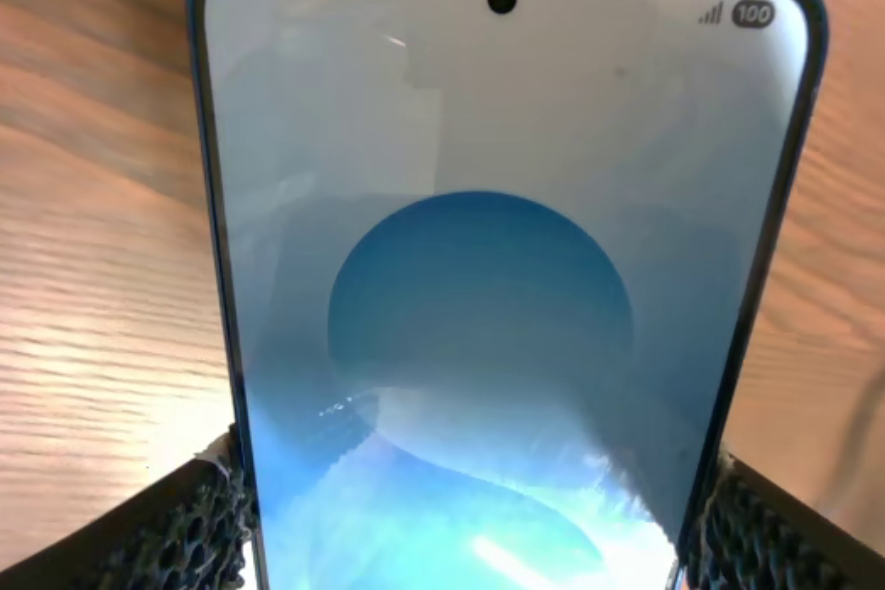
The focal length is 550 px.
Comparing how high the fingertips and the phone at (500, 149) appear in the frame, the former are lower.
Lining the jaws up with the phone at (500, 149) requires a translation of 4 mm to the right and 57 mm up.
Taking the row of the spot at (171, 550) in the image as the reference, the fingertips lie above it.
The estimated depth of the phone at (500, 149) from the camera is 71 mm.
